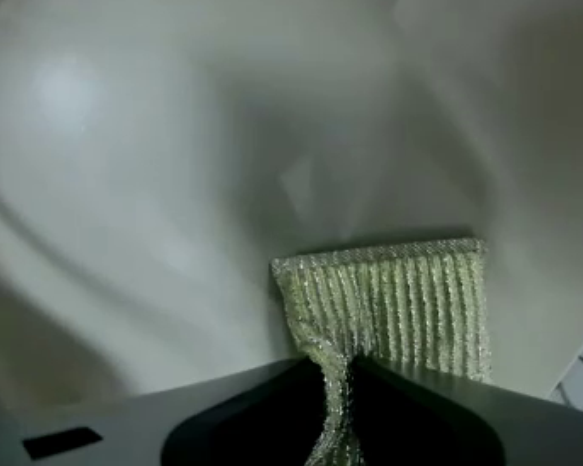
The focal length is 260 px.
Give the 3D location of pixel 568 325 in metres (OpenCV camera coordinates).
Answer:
(0.098, 0.035, 0.057)

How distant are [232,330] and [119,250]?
0.056 meters

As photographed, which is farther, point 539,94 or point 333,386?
point 333,386

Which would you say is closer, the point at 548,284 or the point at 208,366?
the point at 548,284

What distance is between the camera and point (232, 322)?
109 mm

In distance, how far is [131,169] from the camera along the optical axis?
0.093 meters

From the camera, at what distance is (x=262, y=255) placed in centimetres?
10.6

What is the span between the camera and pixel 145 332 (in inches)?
4.12

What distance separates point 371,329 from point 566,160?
0.333 ft

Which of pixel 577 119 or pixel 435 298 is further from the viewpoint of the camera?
pixel 435 298

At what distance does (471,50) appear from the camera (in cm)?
6.8

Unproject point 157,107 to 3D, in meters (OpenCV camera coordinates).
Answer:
(-0.053, -0.047, 0.091)

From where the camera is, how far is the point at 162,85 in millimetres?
89

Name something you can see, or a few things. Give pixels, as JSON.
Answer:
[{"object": "ribbed olive-gold mesh scrubber", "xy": [388, 301]}]

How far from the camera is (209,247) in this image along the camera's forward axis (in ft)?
0.346

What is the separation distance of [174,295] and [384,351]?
0.302 ft

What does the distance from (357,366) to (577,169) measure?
11.2 centimetres

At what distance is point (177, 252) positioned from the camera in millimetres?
104
